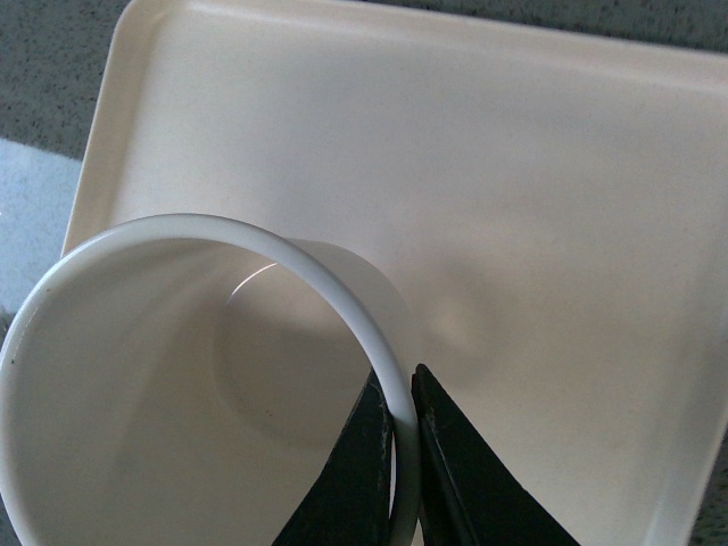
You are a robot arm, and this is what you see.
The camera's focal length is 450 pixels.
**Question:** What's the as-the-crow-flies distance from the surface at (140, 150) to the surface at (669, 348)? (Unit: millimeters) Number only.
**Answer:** 263

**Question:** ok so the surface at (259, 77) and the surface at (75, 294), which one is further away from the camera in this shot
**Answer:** surface at (259, 77)

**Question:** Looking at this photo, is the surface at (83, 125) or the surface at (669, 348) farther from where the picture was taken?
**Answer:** surface at (83, 125)

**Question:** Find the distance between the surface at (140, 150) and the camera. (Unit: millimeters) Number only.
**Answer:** 236

